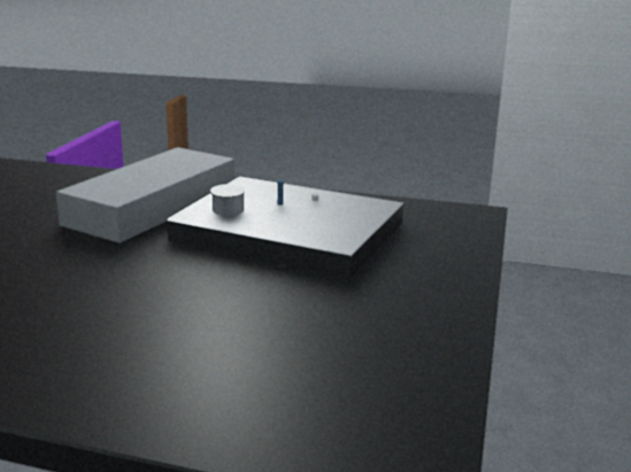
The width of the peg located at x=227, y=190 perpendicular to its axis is 3.8 cm.
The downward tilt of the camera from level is 22 deg.
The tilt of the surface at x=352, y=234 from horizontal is 0 deg.
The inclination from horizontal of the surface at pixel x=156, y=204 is 90 deg.
